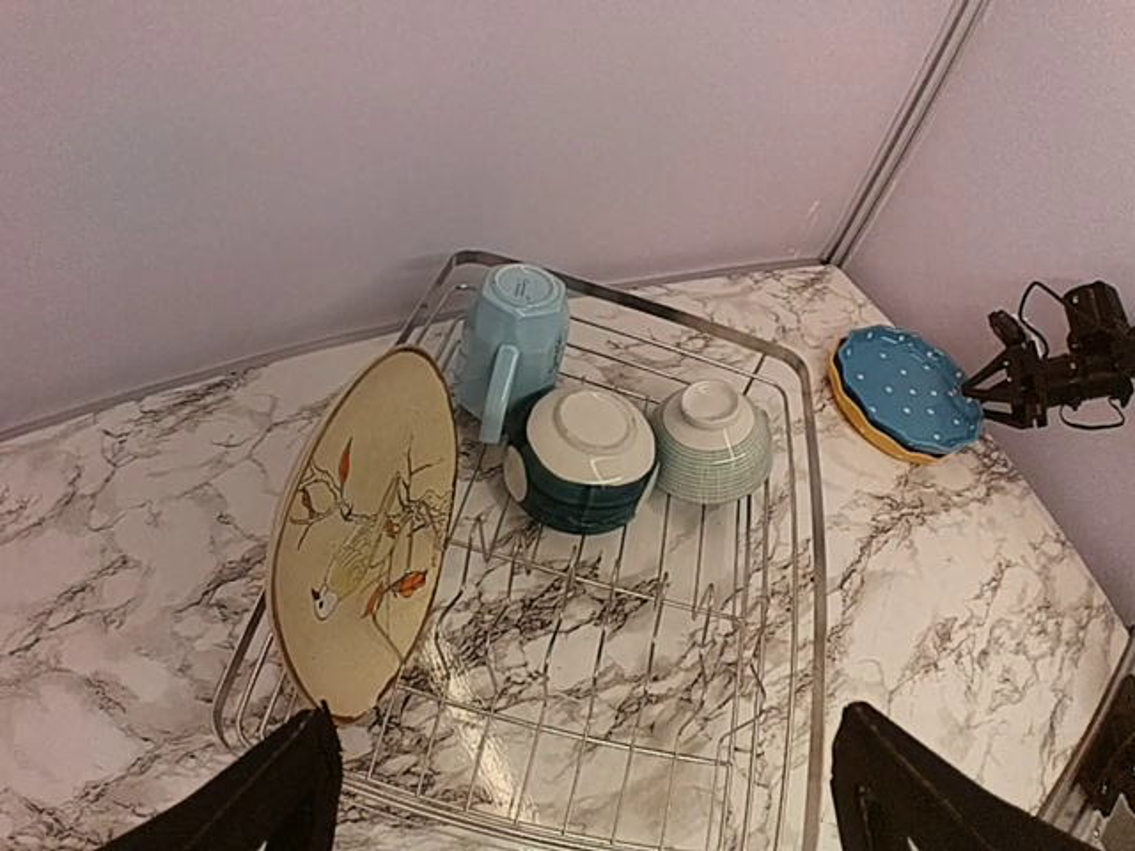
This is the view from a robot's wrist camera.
[request] Along whichever side is longest, how long is the pale blue mug?
[reply] Around 0.128 metres.
[request] Tell me the width of the pale blue mug in the real world.
[reply] Around 0.075 metres.
[request] What's the spatial distance between the blue dotted plate located at column 905, row 382 and the pale blue mug located at column 515, row 337?
[reply] Around 0.496 metres.
